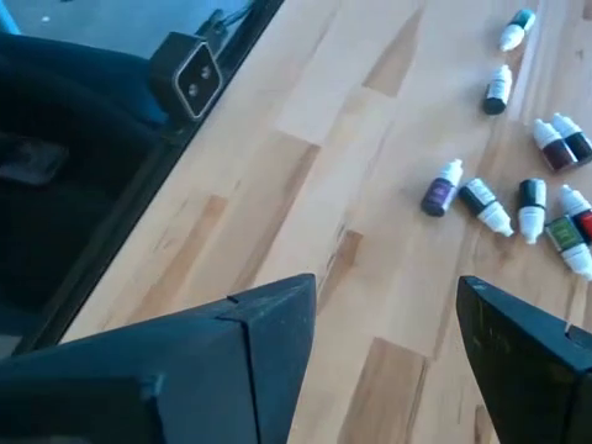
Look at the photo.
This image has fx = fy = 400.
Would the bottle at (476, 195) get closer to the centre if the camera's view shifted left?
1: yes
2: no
2

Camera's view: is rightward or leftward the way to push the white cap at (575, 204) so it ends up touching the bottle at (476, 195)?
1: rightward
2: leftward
2

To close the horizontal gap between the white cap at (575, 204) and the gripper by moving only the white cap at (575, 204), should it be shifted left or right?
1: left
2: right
1

